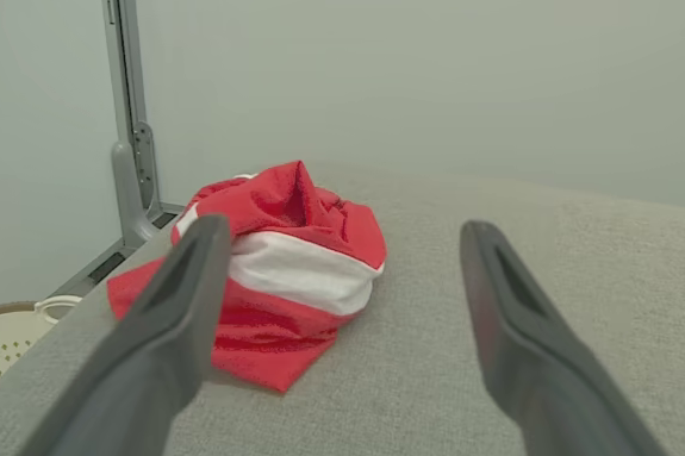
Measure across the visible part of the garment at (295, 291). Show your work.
Physical size: about 10.8 cm
Edge pixels: (256, 175), (317, 356)
Size in the image = sqrt((317 - 256)^2 + (356 - 175)^2) = 191 px
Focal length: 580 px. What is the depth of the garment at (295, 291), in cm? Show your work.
Distance from the camera = focal length * physical size / size in the image = 580 * 10.8 / 191 = 32.8 cm
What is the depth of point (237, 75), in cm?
98.7
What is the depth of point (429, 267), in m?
0.408
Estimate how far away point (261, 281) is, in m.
0.309
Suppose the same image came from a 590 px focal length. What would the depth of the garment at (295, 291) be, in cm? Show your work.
Distance from the camera = focal length * physical size / size in the image = 590 * 10.8 / 191 = 33.4 cm
